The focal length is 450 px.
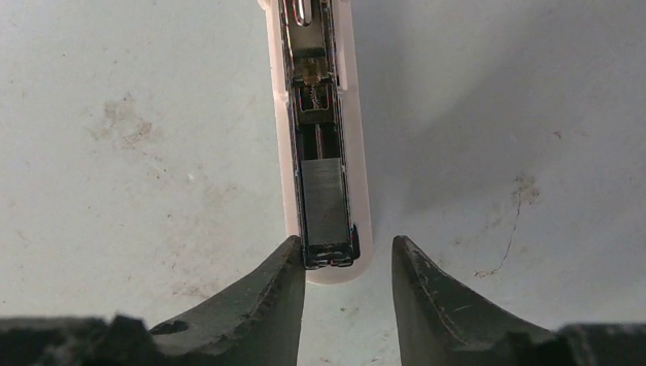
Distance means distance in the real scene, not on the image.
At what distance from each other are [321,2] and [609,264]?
13.7cm

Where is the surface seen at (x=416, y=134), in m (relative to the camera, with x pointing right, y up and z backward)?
(0.034, 0.018, -0.161)

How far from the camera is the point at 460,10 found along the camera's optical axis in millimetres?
161

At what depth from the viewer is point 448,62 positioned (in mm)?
160

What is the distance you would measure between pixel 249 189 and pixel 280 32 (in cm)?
5.7

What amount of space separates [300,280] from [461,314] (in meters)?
0.063

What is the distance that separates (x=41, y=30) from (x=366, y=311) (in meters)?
0.157

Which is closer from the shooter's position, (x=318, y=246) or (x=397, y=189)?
(x=318, y=246)

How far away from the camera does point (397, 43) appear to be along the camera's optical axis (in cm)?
16.2

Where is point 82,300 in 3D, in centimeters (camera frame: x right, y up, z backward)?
(-8.8, -4.3, -16.7)

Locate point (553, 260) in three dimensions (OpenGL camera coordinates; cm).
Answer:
(8.5, -2.8, -15.7)

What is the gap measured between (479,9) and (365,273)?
10.5cm

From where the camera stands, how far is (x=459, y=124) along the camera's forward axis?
6.30 inches

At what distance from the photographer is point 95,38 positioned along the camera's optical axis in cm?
16.8

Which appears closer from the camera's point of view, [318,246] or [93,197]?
[318,246]

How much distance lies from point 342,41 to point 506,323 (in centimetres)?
9.4

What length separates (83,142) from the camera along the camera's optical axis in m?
0.167

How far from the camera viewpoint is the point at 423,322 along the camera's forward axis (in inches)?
3.21

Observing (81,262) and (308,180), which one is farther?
(81,262)

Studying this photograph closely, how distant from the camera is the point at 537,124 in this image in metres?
0.158

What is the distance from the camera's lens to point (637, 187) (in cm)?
15.6
